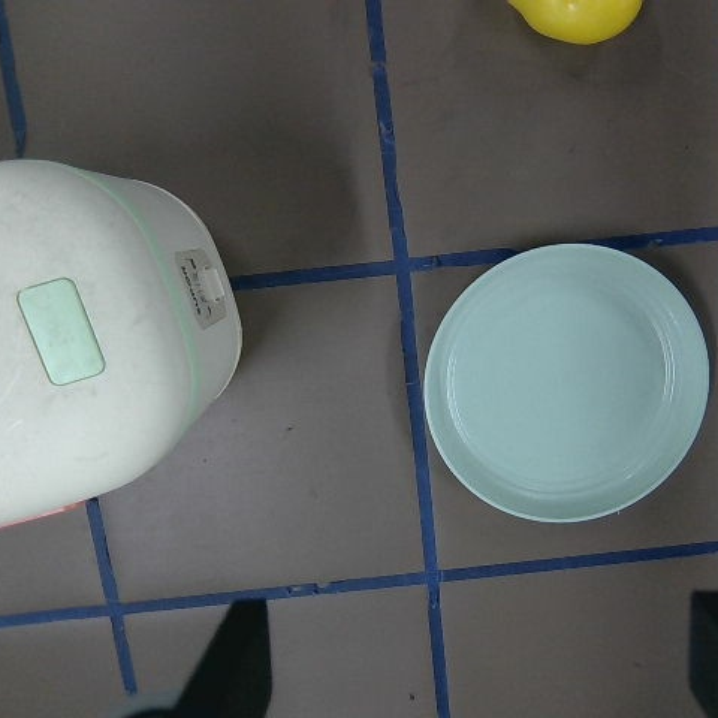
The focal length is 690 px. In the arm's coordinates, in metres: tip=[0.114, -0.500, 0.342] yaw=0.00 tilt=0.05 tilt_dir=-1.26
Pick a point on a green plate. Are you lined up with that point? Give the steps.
Green plate: at (567, 377)
Spot straight below the gripper: (434, 375)
Error right in the picture ≈ 0.097 m
Error up in the picture ≈ -0.006 m
Picture right, in the arm's axes = (cos(yaw), sin(yaw)) = (cos(0.00), sin(0.00)) = (1.000, 0.000)
Picture up, in the arm's axes = (-sin(yaw), cos(yaw)) = (0.000, 1.000)
Move = error right × picture right + error up × picture up = 0.097 × (1.000, 0.000) + (-0.006) × (0.000, 1.000) = (0.097, -0.006) m
New position = tip + move = (0.114, -0.500) + (0.097, -0.006) = (0.211, -0.506) m
Length of the move = √(0.097² + (-0.006)²) = 0.097 m
Lined up (within 0.02 m)? 0.097 ≥ 0.02, so no
